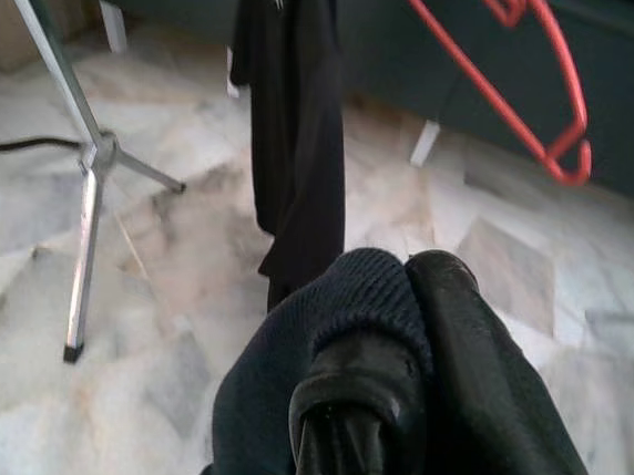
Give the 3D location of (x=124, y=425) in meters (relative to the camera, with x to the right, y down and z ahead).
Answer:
(-0.327, 0.321, 0.774)

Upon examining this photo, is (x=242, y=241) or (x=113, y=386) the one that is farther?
(x=242, y=241)

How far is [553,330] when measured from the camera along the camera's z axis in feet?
3.42

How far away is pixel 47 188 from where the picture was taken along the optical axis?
1.04 m

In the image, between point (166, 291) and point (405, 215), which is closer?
point (166, 291)

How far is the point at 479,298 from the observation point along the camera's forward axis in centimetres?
7.6

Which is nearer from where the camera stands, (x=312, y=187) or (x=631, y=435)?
(x=312, y=187)

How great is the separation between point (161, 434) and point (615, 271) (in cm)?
119.0

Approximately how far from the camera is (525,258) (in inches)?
46.10

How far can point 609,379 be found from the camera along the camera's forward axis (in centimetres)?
98.8

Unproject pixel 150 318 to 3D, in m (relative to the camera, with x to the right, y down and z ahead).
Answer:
(-0.328, 0.160, 0.895)

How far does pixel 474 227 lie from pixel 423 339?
121.9 centimetres

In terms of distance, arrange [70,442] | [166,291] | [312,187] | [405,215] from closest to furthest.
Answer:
[312,187] → [70,442] → [166,291] → [405,215]

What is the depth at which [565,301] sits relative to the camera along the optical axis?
110.3 centimetres

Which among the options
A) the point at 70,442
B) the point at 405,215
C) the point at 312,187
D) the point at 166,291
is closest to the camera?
the point at 312,187

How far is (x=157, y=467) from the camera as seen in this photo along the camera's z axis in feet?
2.44

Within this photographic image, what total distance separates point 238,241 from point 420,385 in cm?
100.0

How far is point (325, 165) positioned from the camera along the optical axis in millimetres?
350

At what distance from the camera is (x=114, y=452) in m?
0.75

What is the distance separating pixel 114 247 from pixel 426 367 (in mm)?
1021

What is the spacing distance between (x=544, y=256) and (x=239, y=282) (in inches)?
31.87

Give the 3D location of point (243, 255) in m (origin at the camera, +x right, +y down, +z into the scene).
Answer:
(-0.165, 0.040, 1.021)

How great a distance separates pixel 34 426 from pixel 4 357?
14.6 cm
